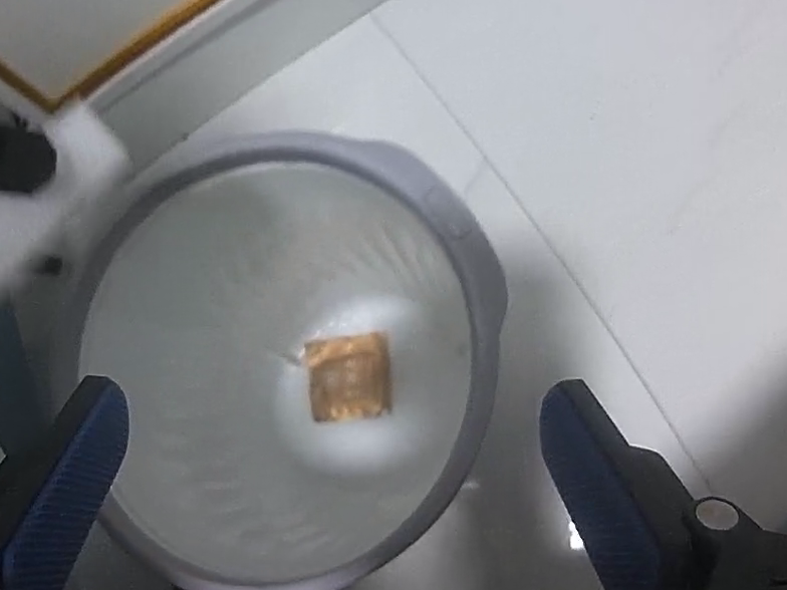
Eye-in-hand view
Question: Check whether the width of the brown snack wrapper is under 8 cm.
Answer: Yes

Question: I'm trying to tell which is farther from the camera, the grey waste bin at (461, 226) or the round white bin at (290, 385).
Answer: round white bin

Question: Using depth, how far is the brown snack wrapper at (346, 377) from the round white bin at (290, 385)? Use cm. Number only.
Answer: 4.3

